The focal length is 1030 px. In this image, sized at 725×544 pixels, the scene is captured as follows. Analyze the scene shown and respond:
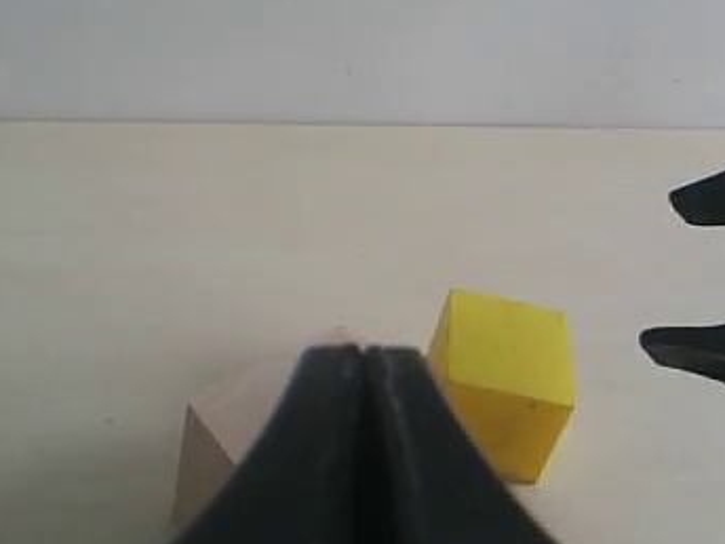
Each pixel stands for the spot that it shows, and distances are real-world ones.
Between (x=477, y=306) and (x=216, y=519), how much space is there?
44.0 centimetres

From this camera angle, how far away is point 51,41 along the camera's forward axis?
23.90 inches

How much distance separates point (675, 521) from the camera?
524 millimetres

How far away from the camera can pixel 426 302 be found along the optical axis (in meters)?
0.597

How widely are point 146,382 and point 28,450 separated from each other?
6.3cm

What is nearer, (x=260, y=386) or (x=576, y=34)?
(x=260, y=386)

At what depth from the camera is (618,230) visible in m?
0.677

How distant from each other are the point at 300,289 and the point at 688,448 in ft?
0.726

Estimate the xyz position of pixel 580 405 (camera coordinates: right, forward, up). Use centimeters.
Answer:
(11.6, 56.5, -7.0)

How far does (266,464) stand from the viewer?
3.57 inches

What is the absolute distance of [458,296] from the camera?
519 millimetres

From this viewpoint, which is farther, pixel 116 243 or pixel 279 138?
pixel 279 138

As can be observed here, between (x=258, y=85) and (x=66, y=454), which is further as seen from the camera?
(x=258, y=85)

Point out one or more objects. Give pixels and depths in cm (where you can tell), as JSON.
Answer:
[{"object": "yellow cube", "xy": [506, 374], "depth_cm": 49.1}, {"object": "large cube", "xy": [226, 445]}]

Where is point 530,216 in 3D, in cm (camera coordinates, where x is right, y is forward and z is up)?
(10.8, 67.0, 3.6)

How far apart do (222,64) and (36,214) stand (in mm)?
149

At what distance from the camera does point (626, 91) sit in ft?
2.429

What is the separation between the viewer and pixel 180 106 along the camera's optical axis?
0.661 meters
